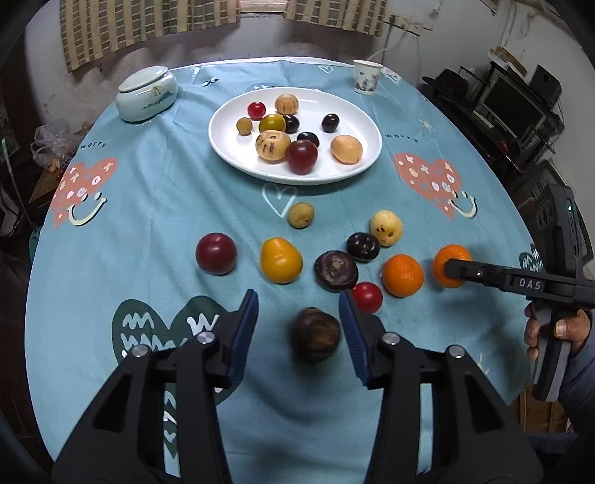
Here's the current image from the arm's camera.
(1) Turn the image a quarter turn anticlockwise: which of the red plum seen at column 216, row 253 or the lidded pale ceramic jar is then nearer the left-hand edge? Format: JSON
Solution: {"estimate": "the lidded pale ceramic jar"}
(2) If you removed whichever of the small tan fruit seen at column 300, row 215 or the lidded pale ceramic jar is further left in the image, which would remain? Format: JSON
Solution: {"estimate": "the small tan fruit"}
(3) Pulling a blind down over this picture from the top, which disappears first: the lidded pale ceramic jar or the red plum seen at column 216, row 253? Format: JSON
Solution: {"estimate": "the lidded pale ceramic jar"}
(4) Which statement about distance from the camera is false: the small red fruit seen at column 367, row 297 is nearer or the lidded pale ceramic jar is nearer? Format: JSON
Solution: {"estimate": "the lidded pale ceramic jar is nearer"}
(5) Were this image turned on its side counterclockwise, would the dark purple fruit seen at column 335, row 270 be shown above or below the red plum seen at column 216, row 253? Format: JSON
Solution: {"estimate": "above"}
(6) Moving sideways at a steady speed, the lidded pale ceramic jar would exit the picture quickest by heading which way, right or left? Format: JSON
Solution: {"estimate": "left"}
